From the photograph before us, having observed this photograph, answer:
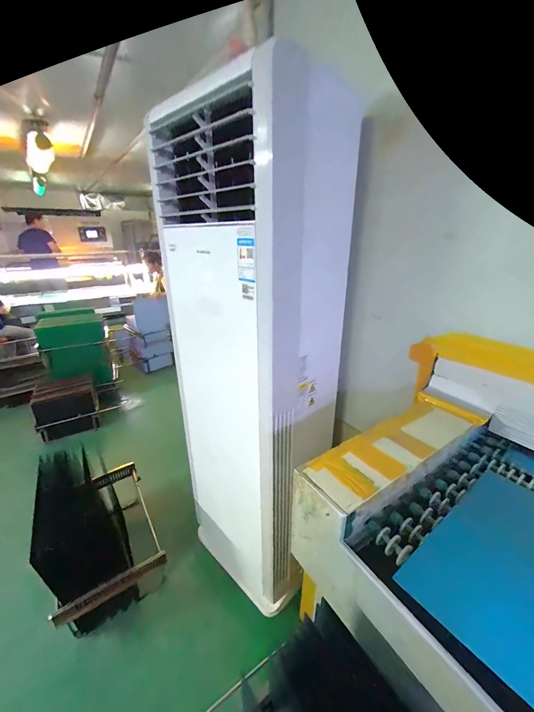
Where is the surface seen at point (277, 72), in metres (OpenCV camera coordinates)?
(0.022, -0.592, 0.624)

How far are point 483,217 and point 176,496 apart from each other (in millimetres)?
1937

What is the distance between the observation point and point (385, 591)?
21.93 inches

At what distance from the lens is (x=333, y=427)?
124.8 centimetres

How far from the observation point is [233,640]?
1.271 metres

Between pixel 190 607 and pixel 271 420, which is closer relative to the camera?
pixel 271 420

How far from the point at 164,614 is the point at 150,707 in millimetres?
283

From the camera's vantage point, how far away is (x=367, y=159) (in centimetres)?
90.6

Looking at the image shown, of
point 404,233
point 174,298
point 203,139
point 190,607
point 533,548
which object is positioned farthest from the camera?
point 190,607

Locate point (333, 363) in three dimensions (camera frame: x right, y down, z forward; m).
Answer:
(0.247, 0.029, 1.110)

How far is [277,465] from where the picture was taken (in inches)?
40.38

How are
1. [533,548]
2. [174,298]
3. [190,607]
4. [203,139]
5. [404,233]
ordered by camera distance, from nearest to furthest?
[533,548] → [203,139] → [404,233] → [174,298] → [190,607]

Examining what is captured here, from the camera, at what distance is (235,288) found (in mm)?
1121

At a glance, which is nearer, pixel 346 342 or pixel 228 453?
pixel 346 342

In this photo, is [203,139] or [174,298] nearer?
[203,139]

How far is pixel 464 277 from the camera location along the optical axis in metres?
1.000

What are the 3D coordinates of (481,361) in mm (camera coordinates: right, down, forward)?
(649, 18, 907)

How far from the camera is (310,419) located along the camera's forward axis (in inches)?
46.37

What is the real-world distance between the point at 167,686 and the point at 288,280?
161.0 centimetres

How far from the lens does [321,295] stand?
0.931m

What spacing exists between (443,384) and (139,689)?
64.56 inches

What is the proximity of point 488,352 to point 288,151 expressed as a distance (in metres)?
0.793

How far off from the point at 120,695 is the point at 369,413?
1481 mm
